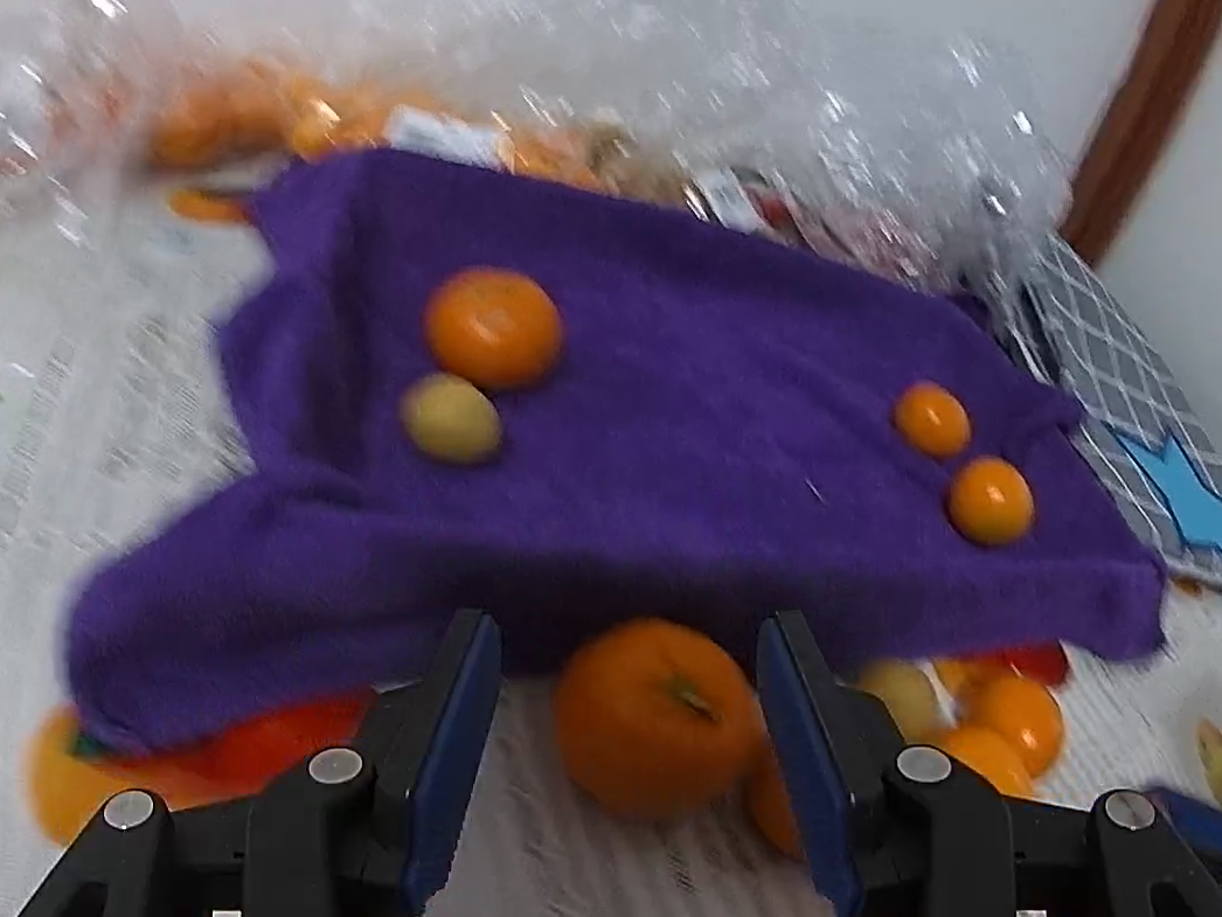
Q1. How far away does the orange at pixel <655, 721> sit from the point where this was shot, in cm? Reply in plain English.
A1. The orange at pixel <655, 721> has a depth from the camera of 12.9 centimeters.

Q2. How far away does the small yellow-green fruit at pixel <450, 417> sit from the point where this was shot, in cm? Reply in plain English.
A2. The small yellow-green fruit at pixel <450, 417> has a depth from the camera of 18.7 centimeters.

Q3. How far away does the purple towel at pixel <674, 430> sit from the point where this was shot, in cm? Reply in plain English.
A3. The purple towel at pixel <674, 430> has a depth from the camera of 24.9 centimeters.

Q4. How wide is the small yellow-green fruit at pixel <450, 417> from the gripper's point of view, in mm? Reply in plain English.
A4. The width of the small yellow-green fruit at pixel <450, 417> is 28 millimeters.

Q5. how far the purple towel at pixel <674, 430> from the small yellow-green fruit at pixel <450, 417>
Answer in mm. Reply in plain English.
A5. The purple towel at pixel <674, 430> and the small yellow-green fruit at pixel <450, 417> sit about 89 millimeters from each other.

